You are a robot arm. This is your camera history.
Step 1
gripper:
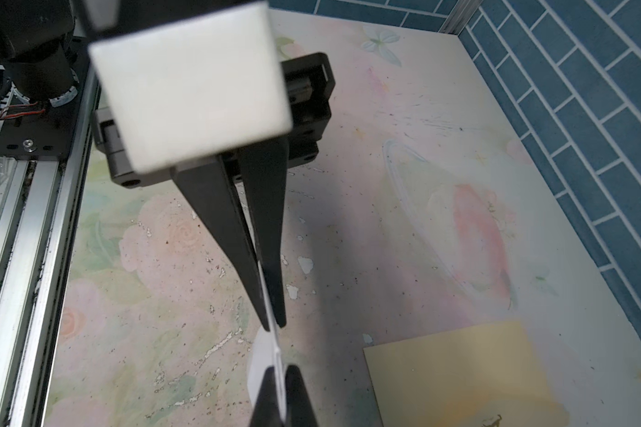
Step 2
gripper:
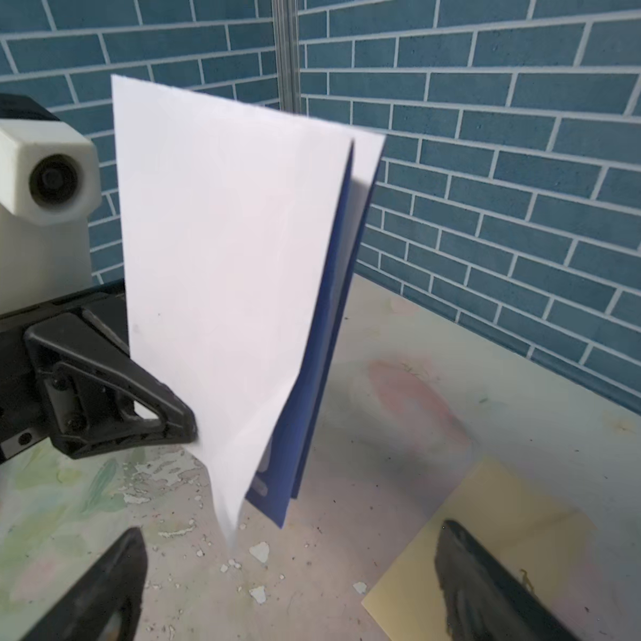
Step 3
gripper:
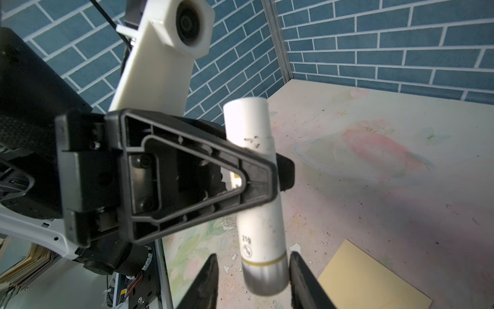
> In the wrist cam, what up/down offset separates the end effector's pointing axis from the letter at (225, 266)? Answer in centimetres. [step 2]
up: 5.7
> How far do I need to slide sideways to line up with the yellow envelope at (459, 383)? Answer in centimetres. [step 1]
right: 20.3
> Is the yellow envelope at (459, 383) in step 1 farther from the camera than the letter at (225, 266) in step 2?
yes
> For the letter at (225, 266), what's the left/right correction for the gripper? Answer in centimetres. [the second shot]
left: 1.6
